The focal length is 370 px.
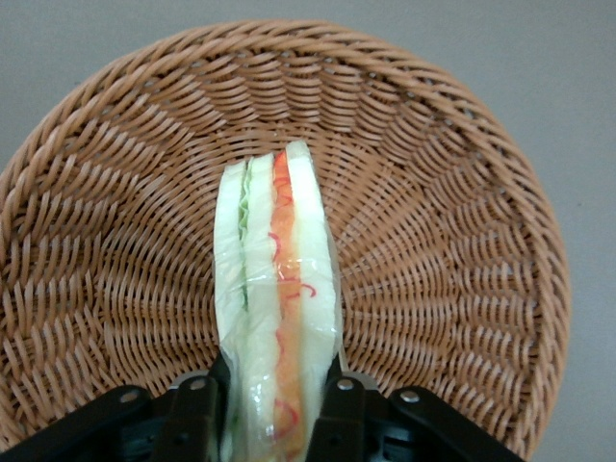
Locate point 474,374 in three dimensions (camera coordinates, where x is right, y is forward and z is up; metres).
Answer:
(0.095, 0.215, -0.080)

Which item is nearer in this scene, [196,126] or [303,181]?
[303,181]

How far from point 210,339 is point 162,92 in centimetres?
13.9

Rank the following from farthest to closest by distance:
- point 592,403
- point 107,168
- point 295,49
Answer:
1. point 592,403
2. point 107,168
3. point 295,49

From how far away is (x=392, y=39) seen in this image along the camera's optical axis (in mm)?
228

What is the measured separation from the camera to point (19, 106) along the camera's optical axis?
8.69 inches

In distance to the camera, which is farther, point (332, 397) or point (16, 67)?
point (16, 67)

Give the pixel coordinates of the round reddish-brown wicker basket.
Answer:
(443,250)

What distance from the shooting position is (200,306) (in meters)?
0.225

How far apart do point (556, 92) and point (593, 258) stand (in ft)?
0.363

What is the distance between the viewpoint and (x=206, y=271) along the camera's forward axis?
223 mm

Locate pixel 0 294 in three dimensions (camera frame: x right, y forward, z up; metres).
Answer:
(-0.150, 0.180, -0.028)

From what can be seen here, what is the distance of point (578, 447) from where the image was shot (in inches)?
10.09

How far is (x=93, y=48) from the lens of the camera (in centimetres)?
22.0

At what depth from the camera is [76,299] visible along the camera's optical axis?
0.213 metres

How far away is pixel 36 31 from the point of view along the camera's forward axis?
0.218 meters

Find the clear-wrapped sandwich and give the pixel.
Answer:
(277, 308)

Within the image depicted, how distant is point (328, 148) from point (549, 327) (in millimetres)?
147

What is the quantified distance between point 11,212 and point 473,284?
24.2 centimetres
